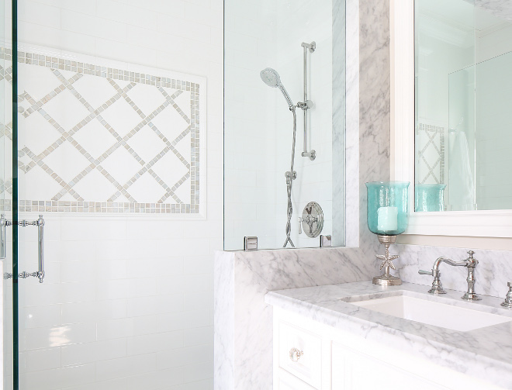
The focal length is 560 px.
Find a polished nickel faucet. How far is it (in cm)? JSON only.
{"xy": [469, 279], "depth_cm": 162.8}
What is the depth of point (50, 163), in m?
2.457
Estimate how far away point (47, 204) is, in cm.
243.8
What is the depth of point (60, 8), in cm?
248.8
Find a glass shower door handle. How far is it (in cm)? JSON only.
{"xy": [39, 246], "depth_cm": 202.2}
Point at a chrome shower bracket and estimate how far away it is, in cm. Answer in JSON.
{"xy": [306, 101], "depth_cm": 195.5}
